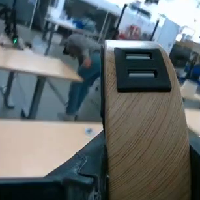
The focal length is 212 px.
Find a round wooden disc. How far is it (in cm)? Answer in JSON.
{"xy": [145, 131], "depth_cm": 8.5}
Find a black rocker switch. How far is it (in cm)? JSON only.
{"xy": [141, 69], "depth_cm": 10.3}
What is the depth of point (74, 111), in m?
3.020
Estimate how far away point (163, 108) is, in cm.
9.1
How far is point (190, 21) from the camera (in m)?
4.979
